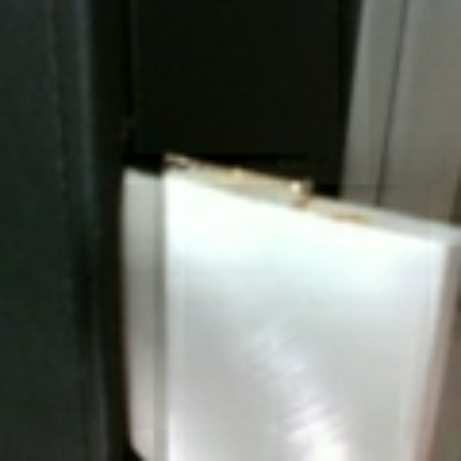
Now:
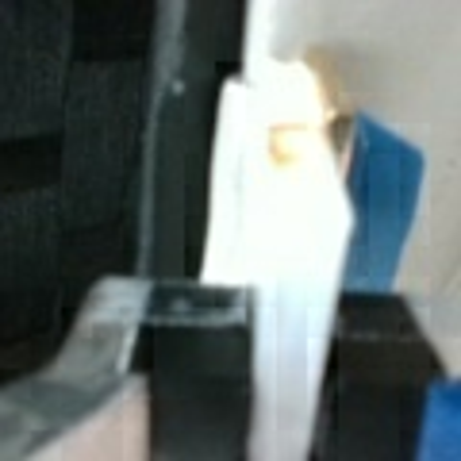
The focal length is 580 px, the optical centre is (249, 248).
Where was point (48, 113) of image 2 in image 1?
out of view
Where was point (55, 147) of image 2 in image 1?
out of view
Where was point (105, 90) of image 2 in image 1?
out of view
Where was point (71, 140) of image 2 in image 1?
out of view
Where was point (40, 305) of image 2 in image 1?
out of view
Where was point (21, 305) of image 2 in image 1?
out of view
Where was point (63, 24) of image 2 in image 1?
out of view
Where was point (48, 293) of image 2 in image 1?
out of view
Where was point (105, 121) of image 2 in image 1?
out of view
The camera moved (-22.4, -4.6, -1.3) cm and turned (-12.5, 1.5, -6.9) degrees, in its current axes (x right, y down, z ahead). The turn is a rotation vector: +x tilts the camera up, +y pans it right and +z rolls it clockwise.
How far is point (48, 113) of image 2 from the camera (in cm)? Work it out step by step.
Same point in image 1: out of view, so can't triangulate
Estimated depth ≈ 25.5 cm
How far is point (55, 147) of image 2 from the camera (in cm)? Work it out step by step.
Same point in image 1: out of view, so can't triangulate
Estimated depth ≈ 26.6 cm
